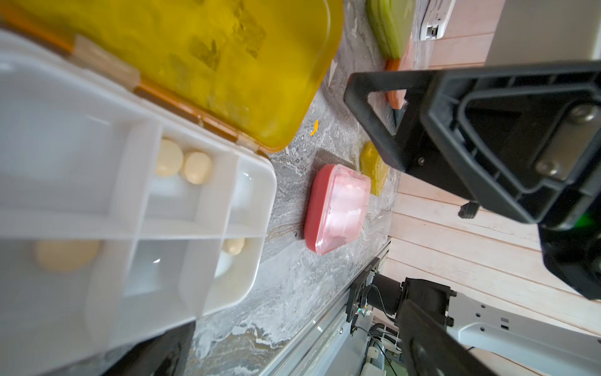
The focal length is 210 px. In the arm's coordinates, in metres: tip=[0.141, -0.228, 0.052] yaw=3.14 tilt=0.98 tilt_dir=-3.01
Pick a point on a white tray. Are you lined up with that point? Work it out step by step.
White tray: pixel (82, 133)
Spot straight below the gripper: (235, 275)
Gap right in the image ≈ -0.043 m
Gap up in the image ≈ 0.075 m
Image right, in the arm's axes = (cos(yaw), sin(yaw)) = (cos(3.14), sin(3.14)) = (-1.000, 0.002)
Image up, in the arm's axes = (-sin(yaw), cos(yaw)) = (-0.002, -1.000)
Move = gap right · image right + gap up · image up = -0.043 · (-1.000, 0.002) + 0.075 · (-0.002, -1.000) = (0.043, -0.075) m
Goal = tip + move = (0.141, -0.228) + (0.043, -0.075) = (0.184, -0.303) m
Length of the move = √(0.043² + (-0.075)²) = 0.086 m
Lined up (within 0.02 m)? 0.086 ≥ 0.02, so no
